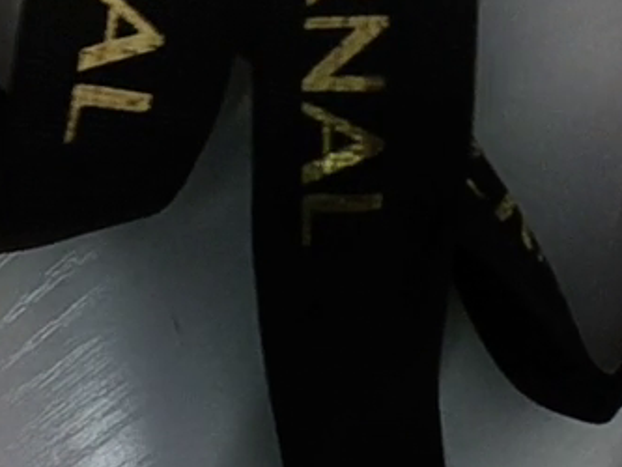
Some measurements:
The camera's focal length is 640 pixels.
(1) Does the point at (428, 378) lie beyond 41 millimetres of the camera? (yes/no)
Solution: Yes
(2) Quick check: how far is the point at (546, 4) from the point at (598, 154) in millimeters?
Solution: 24 millimetres
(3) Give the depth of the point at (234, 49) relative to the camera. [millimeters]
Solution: 78 millimetres
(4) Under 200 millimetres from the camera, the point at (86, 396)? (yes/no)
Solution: Yes
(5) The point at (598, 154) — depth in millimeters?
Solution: 87 millimetres
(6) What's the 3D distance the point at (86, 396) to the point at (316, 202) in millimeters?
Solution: 48 millimetres
